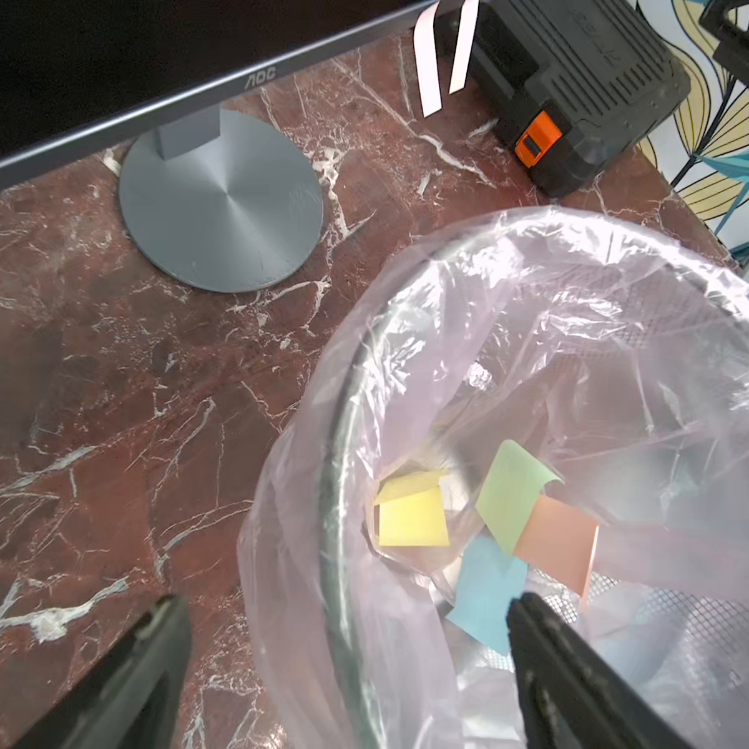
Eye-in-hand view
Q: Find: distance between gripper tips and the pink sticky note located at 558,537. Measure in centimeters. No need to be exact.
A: 22cm away.
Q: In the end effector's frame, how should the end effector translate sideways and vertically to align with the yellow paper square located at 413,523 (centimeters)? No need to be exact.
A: Shift 5cm right and 14cm down.
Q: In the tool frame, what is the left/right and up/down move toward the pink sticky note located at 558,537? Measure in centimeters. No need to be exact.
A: It's 13cm right and 12cm down in the gripper's frame.
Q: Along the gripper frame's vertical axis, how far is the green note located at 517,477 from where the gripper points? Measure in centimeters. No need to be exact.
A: The TCP, moving up or down in the gripper's own frame to center on the green note located at 517,477, needs to go 11cm down.
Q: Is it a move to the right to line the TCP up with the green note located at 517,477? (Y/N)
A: Y
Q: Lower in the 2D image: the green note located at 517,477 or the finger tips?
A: In the 2D image, the finger tips appear lower than the green note located at 517,477.
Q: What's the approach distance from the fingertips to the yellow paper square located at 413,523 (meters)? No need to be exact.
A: 0.16m along the approach axis.
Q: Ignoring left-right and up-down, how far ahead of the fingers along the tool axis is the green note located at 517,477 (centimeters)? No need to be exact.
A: 17cm along the approach axis.
